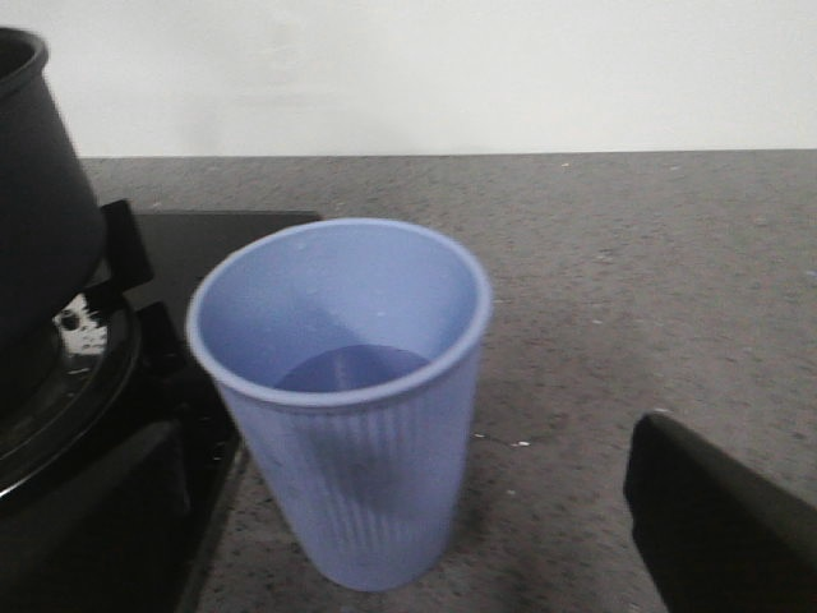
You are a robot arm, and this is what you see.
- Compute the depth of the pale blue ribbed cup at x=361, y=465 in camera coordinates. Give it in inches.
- 6.3in.
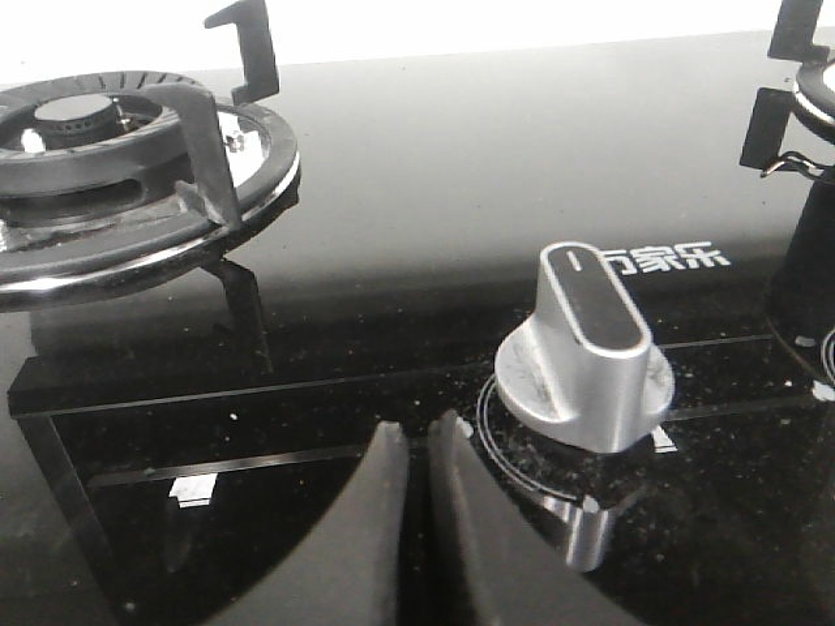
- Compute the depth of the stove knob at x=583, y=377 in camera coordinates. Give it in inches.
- 5.5in.
